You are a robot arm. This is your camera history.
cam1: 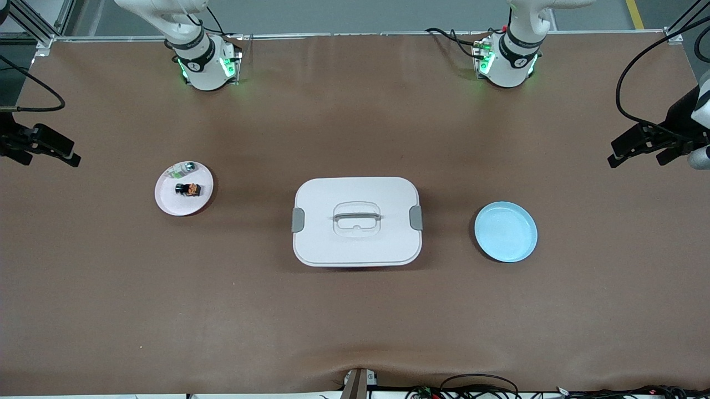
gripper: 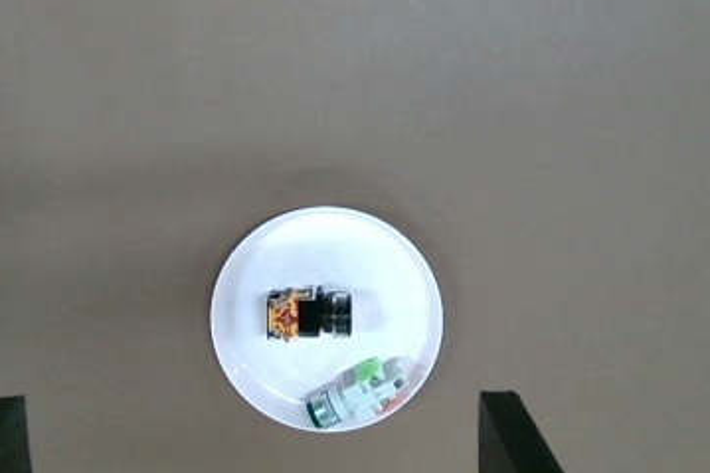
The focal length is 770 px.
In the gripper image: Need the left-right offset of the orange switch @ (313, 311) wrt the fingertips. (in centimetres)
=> Right: 2.3 cm
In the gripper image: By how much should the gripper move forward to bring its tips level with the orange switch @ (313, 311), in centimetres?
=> Approximately 42.1 cm
